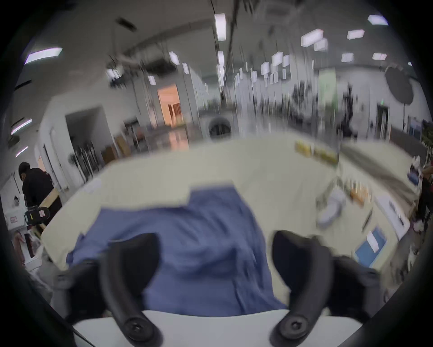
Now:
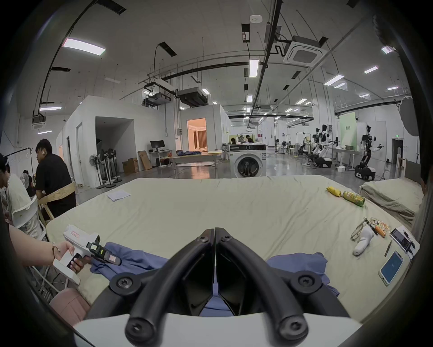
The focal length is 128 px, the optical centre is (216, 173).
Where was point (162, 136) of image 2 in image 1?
[134, 114]
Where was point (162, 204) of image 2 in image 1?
[130, 182]
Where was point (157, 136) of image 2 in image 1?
[130, 115]
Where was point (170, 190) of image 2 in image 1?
[138, 167]
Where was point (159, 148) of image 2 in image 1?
[134, 128]
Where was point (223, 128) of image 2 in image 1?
[196, 92]
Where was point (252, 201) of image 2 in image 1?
[211, 164]
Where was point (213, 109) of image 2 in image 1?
[183, 74]
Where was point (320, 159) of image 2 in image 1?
[300, 117]
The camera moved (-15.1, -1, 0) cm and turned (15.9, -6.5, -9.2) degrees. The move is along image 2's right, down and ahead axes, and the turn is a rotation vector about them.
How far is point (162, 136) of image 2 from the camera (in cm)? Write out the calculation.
Match in image 1: (134, 114)
Lens distortion: too large to triangulate
Estimated depth: about 640.1 cm
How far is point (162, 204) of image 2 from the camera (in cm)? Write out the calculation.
Match in image 1: (130, 182)
Lens distortion: too large to triangulate
Estimated depth: about 68.6 cm
